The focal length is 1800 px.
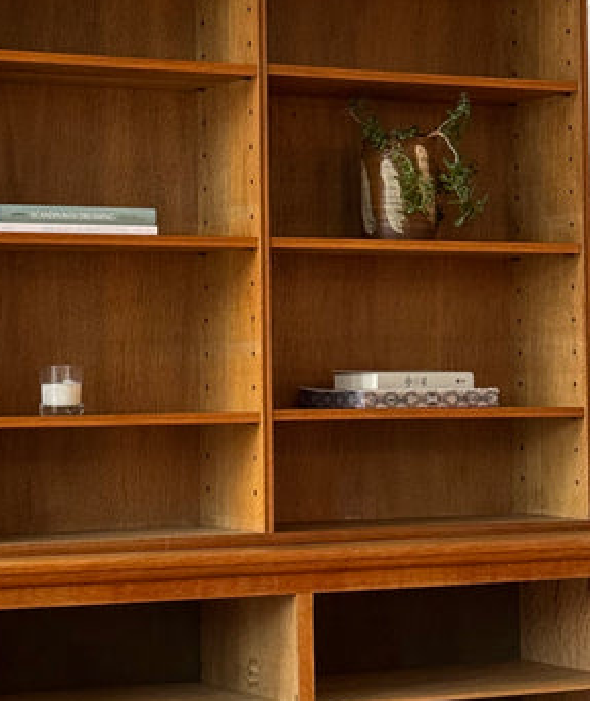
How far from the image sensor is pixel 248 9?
4.11 metres

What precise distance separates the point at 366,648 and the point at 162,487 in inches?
26.2

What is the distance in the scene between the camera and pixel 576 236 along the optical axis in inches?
176

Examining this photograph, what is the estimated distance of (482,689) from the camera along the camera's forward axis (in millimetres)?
4123

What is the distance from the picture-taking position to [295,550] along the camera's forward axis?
3.90 meters

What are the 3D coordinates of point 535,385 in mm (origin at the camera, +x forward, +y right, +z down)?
(4625, 611, 88)

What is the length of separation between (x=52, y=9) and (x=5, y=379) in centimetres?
89

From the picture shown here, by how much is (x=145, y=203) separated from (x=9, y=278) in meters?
0.38

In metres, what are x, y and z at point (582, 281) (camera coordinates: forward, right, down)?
(4.43, 0.70, -0.17)

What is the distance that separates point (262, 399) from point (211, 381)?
0.25 m

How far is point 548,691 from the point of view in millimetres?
4204

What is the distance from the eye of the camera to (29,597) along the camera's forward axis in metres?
3.62

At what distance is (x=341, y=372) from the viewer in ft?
14.2

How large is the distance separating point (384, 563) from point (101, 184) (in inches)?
44.1

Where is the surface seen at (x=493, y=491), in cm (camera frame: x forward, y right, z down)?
(470, 51, 36)

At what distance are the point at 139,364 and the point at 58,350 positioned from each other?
0.67 feet

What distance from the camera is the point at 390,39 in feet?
15.1

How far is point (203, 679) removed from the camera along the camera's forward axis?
4.28 metres
